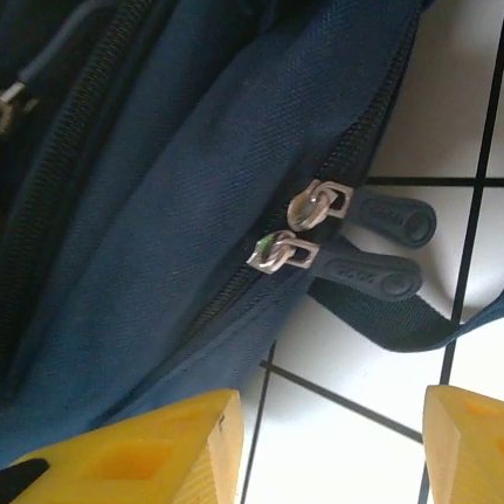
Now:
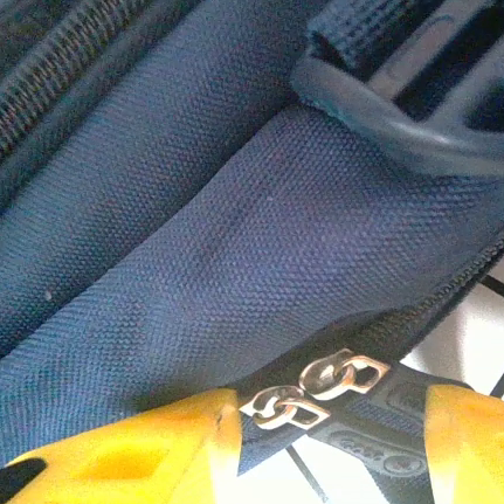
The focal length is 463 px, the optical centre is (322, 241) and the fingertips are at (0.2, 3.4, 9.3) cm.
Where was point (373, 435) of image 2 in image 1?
[362, 259]
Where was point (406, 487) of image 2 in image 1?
[404, 317]
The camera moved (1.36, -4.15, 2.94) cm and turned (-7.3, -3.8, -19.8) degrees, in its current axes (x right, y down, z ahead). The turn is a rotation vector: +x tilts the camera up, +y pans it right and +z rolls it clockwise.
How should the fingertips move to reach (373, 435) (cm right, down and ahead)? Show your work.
In image 1: (362, 259)
Lens distortion: small
Corrected for the turn = (362, 259) rotated by (7.3, 3.8, 19.8) degrees = (394, 219)
Disparity in y = 219 - 435 = -216 px
Pixels from centre = 219 - 241 = -22 px
Depth = (focal length × move down - pixels from centre × move ahead) / disparity = (463 × (-4.15) - (-22) × 2.94) / (-216) = (-1921.45 - (-64.68)) / (-216) = -1856.77 / (-216) = 8.6 cm
Right of the camera = (x - centre x) × depth / focal length = (373 - 322) × 8.6 / 463 = 0.9 cm
Down from the camera = (y - centre y) × depth / focal length = (435 - 241) × 8.6 / 463 = 3.6 cm
From the fingertips = (right, down, depth) - fingertips = (0.9, 3.6, 8.6) - (0.2, 3.4, 9.3) = (0.7, 0.2, -0.7) cm
Would closing now pinch that exact spot? yes
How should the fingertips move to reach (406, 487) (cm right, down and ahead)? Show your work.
In image 1: (404, 317)
Lens distortion: small
Corrected for the turn = (404, 317) rotated by (7.3, 3.8, 19.8) degrees = (413, 287)
Disparity in y = 287 - 487 = -200 px
Pixels from centre = 287 - 241 = 46 px
Depth = (focal length × move down - pixels from centre × move ahead) / disparity = (463 × (-4.15) - 46 × 2.94) / (-200) = (-1921.45 - 135.24) / (-200) = -2056.69 / (-200) = 10.3 cm
Right of the camera = (x - centre x) × depth / focal length = (406 - 322) × 10.3 / 463 = 1.9 cm
Down from the camera = (y - centre y) × depth / focal length = (487 - 241) × 10.3 / 463 = 5.5 cm
From the fingertips = (right, down, depth) - fingertips = (1.9, 5.5, 10.3) - (0.2, 3.4, 9.3) = (1.7, 2.1, 1.0) cm
Would closing now pinch that exact spot? no
